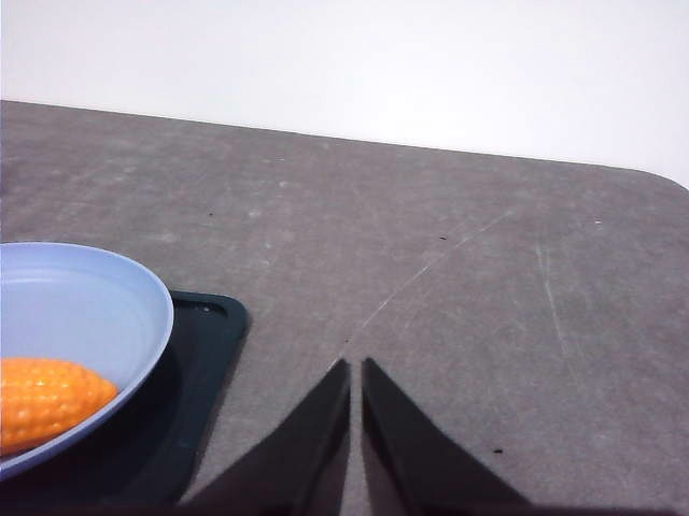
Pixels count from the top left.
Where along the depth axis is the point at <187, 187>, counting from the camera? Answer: 51.2 cm
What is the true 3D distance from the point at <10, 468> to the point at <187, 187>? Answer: 36.0 cm
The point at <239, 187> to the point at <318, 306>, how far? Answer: 22.6 cm
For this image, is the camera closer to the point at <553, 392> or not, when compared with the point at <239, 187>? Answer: Yes
